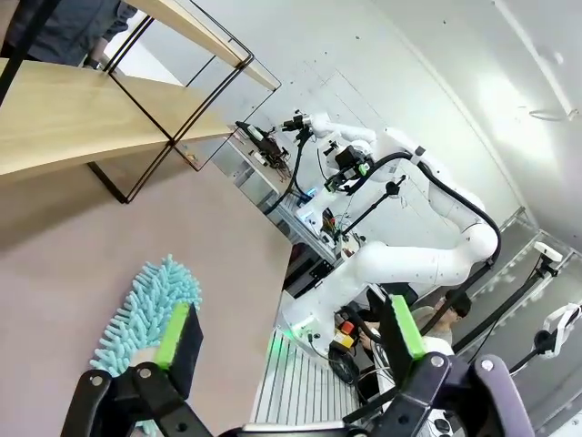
Along the camera's viewing axis, point x=388, y=200 is 3.7 meters out.
Point x=364, y=76 sits 3.3 meters from the camera.
Along the camera's viewing axis, point x=431, y=21 is 2.4 meters out.
The estimated depth of point x=547, y=307 from the camera is 2.4 meters.
The distance between the camera and point x=499, y=191 comes out to 3.6 meters.
Point x=145, y=59 sits 1.4 meters from the camera.
